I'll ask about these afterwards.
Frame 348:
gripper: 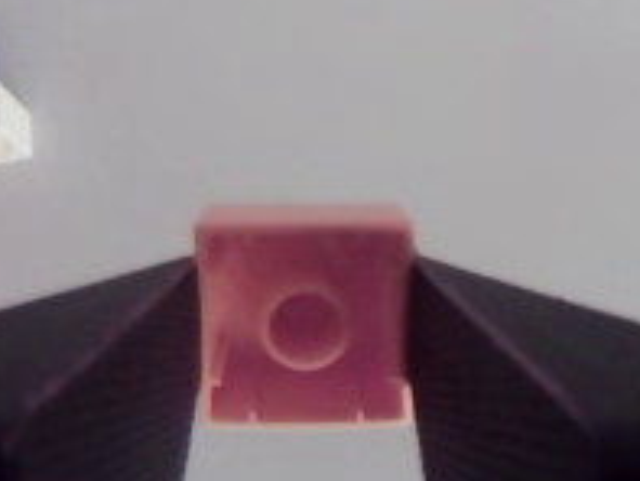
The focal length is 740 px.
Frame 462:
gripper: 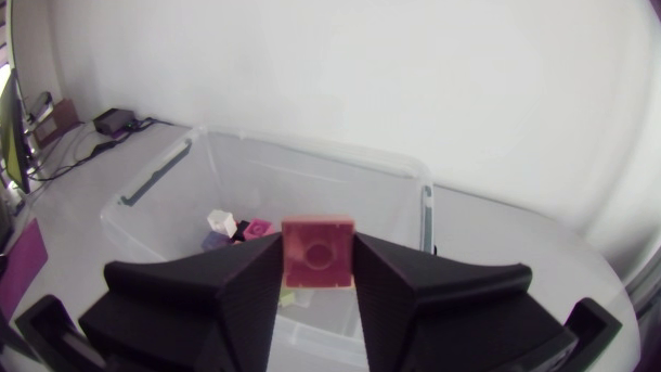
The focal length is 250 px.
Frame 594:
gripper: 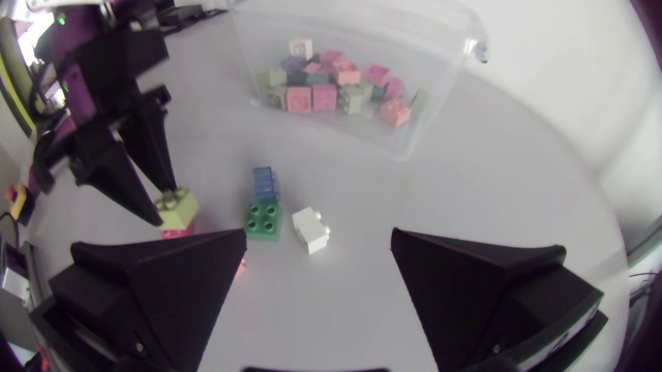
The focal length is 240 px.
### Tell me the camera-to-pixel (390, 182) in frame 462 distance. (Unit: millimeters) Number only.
249

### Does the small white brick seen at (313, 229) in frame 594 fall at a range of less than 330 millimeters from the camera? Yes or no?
Yes

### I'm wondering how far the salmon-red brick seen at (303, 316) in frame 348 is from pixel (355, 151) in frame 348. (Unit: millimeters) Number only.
175

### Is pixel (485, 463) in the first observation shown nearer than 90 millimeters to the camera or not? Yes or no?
Yes

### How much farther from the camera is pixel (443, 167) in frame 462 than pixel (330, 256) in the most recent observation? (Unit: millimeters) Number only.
256

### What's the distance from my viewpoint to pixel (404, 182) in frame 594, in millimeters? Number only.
265

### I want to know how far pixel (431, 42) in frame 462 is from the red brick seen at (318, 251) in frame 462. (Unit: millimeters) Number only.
391

